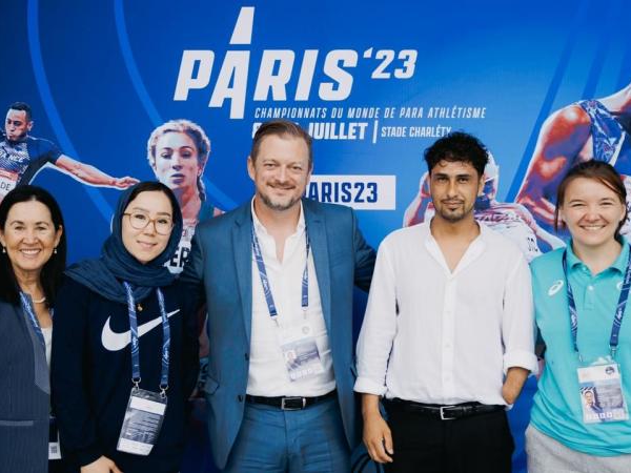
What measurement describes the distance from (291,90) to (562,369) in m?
1.80

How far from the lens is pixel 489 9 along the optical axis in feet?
10.6

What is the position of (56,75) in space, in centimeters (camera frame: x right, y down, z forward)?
(-128, -79, 338)

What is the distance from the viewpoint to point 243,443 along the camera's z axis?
2.49 m

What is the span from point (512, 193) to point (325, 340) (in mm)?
1259

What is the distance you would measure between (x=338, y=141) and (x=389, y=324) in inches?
45.6

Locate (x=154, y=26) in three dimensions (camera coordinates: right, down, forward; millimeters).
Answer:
(-786, -1022, 3348)

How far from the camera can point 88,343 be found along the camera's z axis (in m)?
2.29

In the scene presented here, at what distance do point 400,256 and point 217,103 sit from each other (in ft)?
4.52

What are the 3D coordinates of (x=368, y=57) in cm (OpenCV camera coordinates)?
(25, -85, 325)

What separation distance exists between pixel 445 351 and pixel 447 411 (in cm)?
20

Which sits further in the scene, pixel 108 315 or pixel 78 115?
pixel 78 115

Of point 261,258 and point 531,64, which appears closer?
point 261,258

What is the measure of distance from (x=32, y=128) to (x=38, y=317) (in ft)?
4.31

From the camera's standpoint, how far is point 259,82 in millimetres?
3311

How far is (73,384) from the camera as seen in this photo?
2219 millimetres

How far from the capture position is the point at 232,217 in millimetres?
2622

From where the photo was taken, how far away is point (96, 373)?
228cm

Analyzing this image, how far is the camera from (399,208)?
3261 millimetres

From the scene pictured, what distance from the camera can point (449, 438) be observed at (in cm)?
229

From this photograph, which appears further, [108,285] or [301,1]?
[301,1]
